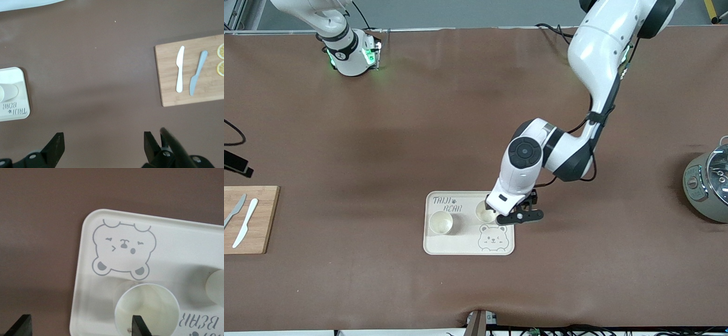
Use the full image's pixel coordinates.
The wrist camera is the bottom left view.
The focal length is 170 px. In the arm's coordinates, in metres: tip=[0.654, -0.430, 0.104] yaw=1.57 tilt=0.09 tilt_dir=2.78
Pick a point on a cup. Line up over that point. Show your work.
Cup: pixel (147, 308)
Spot straight below the gripper: (84, 298)
Gap right in the picture: about 0.099 m
Gap up in the picture: about -0.018 m
Picture right, in the arm's axes = (cos(yaw), sin(yaw)) = (cos(1.57), sin(1.57)) = (0.001, 1.000)
Picture up, in the arm's axes = (-sin(yaw), cos(yaw)) = (-1.000, 0.001)
Move = gap right * picture right + gap up * picture up = 0.099 * (0.001, 1.000) + (-0.018) * (-1.000, 0.001) = (0.018, 0.099) m
Goal = tip + move = (0.654, -0.430) + (0.018, 0.099) = (0.672, -0.331) m
Length of the move = sqrt(0.018^2 + 0.099^2) = 0.101 m
Lined up to begin with (within 0.02 m)? 0.101 >= 0.02, so no
